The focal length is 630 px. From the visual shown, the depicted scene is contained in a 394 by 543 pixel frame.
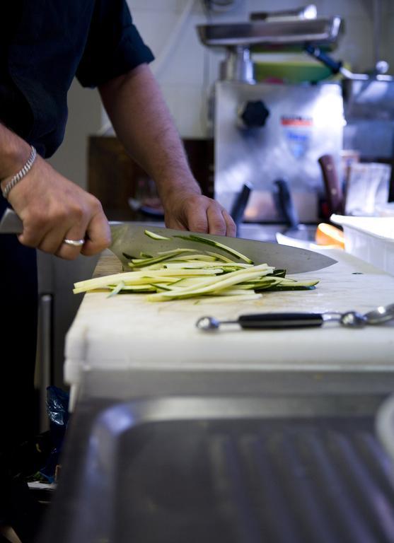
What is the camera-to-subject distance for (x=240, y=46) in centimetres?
246

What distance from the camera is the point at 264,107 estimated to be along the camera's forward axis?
7.66 feet

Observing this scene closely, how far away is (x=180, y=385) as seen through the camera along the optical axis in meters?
0.58

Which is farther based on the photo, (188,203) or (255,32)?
(255,32)

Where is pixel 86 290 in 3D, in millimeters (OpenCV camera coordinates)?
(-146, 25, 833)

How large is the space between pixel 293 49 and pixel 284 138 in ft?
1.26

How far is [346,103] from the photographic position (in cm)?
261

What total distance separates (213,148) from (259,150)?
29 centimetres

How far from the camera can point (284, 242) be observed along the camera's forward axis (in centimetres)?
130

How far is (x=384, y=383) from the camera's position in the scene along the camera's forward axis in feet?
2.00

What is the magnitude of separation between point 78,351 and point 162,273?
24cm

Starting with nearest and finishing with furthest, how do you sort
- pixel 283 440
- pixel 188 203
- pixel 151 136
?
pixel 283 440, pixel 188 203, pixel 151 136

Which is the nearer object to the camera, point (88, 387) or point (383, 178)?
point (88, 387)

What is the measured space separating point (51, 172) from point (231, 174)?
1607 mm

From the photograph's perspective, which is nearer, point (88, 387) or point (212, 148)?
point (88, 387)

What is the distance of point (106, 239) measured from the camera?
85 cm

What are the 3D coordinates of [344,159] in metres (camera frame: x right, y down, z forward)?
(0.61, -0.47, 2.63)

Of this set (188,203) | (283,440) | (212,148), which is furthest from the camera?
(212,148)

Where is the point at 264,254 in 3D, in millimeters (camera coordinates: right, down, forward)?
(110, -27, 1030)

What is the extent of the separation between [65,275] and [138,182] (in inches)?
36.0

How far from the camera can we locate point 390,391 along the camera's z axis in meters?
0.58

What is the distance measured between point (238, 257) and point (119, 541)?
63 centimetres

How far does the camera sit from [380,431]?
507mm
